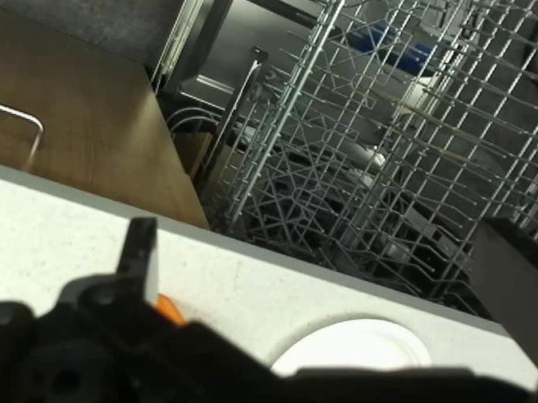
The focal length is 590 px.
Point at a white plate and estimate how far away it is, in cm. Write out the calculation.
Position in the image: (373, 345)
Endpoints: (288, 349), (421, 341)
Size in pixels = √((421 − 288)² + (349 − 341)²) = 133 px
Real size ≈ 13.3 cm
Distance = focal length × real size ÷ size in pixels = 590 × 13.3 ÷ 133 = 59.0 cm
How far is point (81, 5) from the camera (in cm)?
127.5
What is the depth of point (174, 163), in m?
0.70
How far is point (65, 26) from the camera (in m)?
1.28
